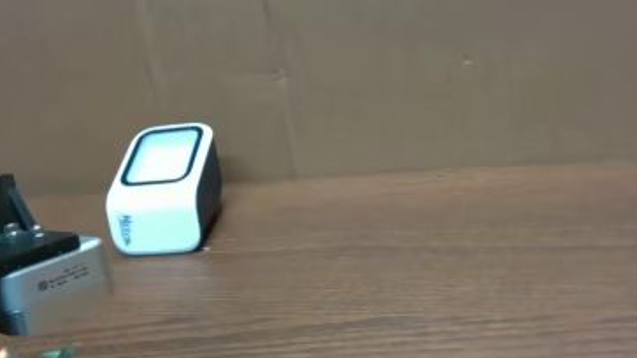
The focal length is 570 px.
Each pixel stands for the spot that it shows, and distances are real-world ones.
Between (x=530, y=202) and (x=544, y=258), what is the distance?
0.319 feet

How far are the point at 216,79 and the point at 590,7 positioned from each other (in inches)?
14.78

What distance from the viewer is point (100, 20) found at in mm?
619

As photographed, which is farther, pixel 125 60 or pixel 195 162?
pixel 125 60

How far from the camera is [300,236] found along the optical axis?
1.738ft

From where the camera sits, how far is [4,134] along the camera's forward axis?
705 mm

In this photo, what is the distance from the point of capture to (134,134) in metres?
0.670

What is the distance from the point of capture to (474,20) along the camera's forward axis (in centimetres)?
55.2

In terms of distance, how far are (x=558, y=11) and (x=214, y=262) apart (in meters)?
0.391

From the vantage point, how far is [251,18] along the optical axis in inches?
23.18

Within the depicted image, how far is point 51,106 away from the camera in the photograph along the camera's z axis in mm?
675

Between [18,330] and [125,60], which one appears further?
[125,60]

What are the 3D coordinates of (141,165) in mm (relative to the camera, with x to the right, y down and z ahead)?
(-171, -12, 546)

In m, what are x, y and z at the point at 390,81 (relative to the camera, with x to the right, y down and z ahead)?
(0.074, -0.099, 0.591)

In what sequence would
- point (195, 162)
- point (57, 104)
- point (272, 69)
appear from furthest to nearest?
point (57, 104) → point (272, 69) → point (195, 162)

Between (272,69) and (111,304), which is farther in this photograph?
(272,69)

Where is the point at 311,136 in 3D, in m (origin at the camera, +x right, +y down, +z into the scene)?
(-0.008, -0.047, 0.631)

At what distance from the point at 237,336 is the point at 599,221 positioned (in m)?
0.314

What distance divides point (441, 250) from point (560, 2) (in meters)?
0.258

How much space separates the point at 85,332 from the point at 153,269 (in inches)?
3.53

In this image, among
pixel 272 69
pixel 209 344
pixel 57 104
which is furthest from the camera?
pixel 57 104

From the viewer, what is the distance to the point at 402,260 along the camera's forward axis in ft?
1.536

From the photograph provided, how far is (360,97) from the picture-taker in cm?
60.3
